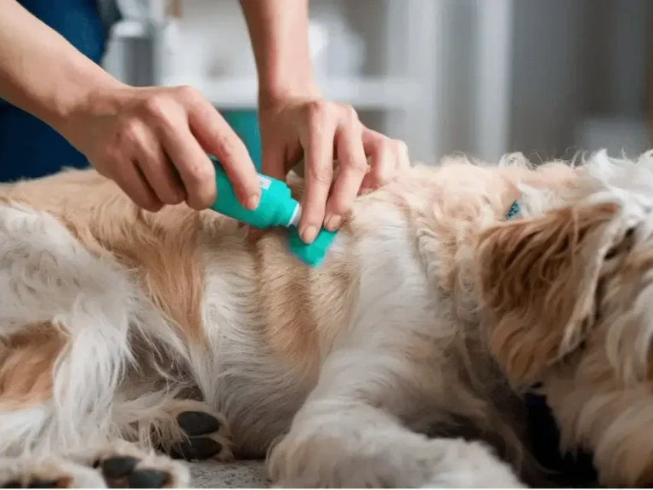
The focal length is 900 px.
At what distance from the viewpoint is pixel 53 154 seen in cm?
201

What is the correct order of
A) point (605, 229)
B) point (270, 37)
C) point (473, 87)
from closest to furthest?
point (605, 229), point (270, 37), point (473, 87)

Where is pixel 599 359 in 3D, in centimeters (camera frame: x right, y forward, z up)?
(31, 106, -13)

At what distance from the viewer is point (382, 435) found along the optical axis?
3.55 feet

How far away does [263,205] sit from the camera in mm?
1259

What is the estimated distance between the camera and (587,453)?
1.10 metres

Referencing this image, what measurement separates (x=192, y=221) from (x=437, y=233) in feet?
1.26

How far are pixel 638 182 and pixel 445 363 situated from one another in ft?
1.09

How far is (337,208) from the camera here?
130 centimetres

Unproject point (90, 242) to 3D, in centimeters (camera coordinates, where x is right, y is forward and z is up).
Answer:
(-36, 139, 0)

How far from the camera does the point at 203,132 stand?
1198 millimetres

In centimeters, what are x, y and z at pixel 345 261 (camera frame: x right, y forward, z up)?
(3, 132, -2)

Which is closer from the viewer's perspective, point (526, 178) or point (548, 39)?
point (526, 178)

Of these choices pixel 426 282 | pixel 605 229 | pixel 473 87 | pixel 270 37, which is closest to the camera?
pixel 605 229

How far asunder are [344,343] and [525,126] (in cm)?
273

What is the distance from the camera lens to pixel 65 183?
149 cm

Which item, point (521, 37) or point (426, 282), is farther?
point (521, 37)

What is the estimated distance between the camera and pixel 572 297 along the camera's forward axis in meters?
1.06

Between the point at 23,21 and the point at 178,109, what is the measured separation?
0.29 m

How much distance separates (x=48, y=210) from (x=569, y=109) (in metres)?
2.79

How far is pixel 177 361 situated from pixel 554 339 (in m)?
0.62

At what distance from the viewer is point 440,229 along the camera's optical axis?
1287mm

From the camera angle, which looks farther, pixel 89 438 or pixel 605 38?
pixel 605 38
